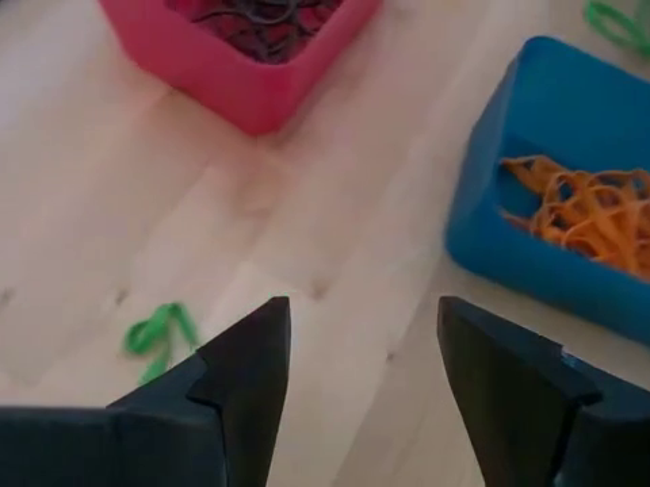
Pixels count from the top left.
Input: Determine whether the blue basket at column 593, row 215 or the red basket at column 244, row 61 is closer to the camera.
Output: The red basket
Input: Determine whether point column 138, row 215 or point column 415, row 57 is closer to the camera.
Output: Point column 138, row 215
Input: Determine whether point column 455, row 245 or point column 237, row 403 is closer to the camera.
Output: Point column 237, row 403
Input: Determine whether point column 87, row 295 or point column 37, row 77 is closer to the camera.
Output: Point column 87, row 295
